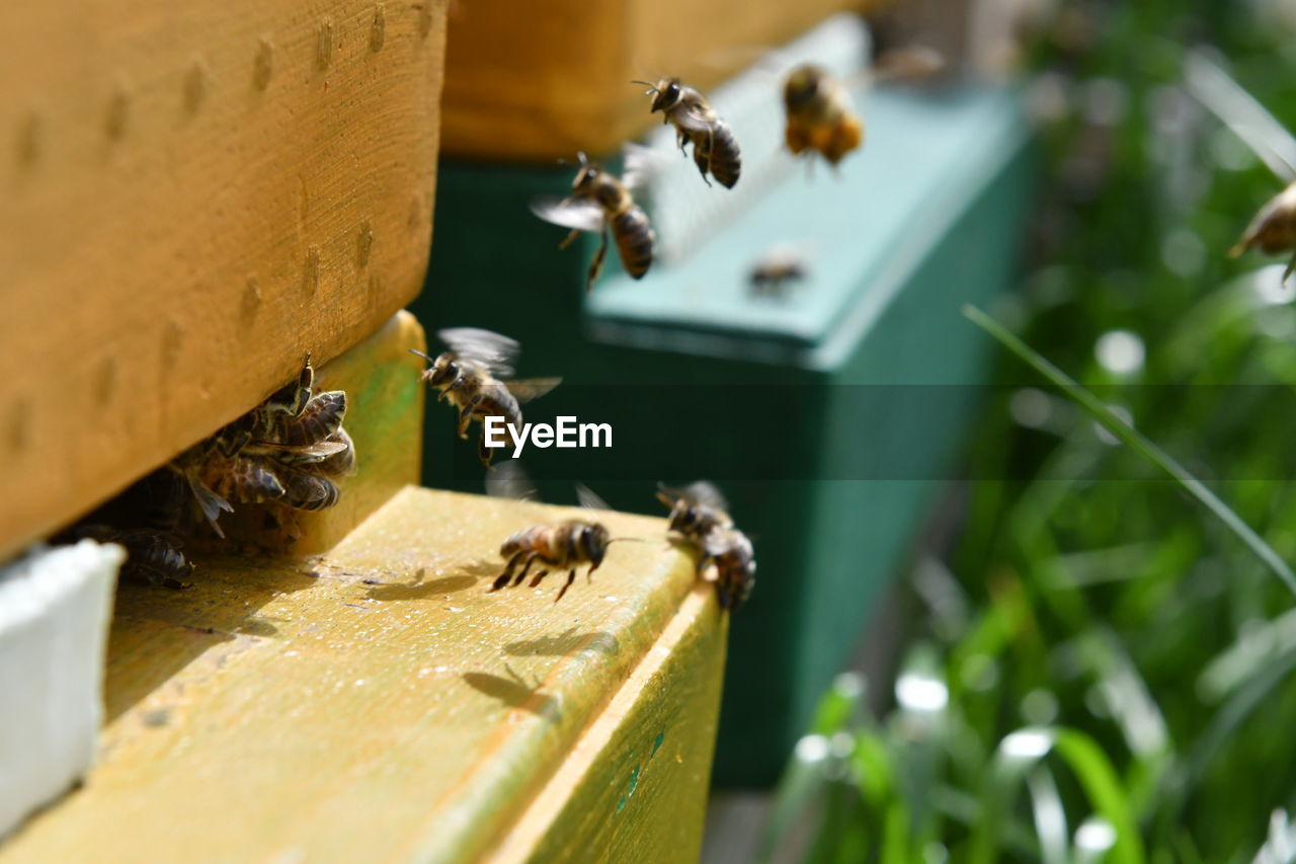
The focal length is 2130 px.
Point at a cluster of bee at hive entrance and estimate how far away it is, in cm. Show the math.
Location: (232, 476)
Edges: (74, 536), (343, 416)
Size in pixels = √((343 - 74)² + (536 - 416)²) = 295 px
Physical size ≈ 3.6 cm
Distance = focal length × physical size / size in pixels = 2130 × 3.6 / 295 = 26.0 cm
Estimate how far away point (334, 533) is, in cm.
27.7
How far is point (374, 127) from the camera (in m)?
0.26
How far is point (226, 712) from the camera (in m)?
0.23
